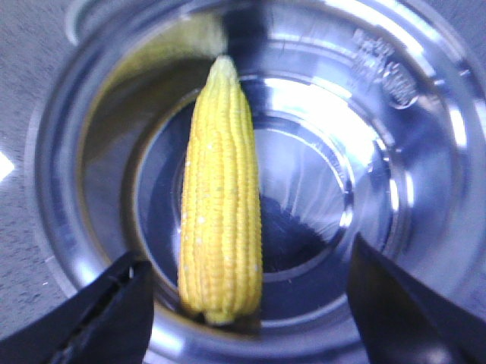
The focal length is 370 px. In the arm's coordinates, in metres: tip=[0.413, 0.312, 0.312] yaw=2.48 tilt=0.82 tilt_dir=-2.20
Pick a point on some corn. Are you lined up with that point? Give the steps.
Corn: pixel (220, 263)
Going straight down, the gripper lands at: (258, 312)
Gap right in the picture ≈ -0.018 m
Gap up in the picture ≈ 0.024 m
Picture right, in the arm's axes = (cos(yaw), sin(yaw)) = (cos(2.48), sin(2.48)) = (-0.789, 0.614)
Picture up, in the arm's axes = (-sin(yaw), cos(yaw)) = (-0.614, -0.789)
Move = gap right × picture right + gap up × picture up = -0.018 × (-0.789, 0.614) + 0.024 × (-0.614, -0.789) = (-0.001, -0.030) m
Goal = tip + move = (0.413, 0.312) + (-0.001, -0.030) = (0.412, 0.282) m
Length of the move = √((-0.001)² + (-0.030)²) = 0.030 m
Lined up (within 0.02 m)? 0.030 ≥ 0.02, so no
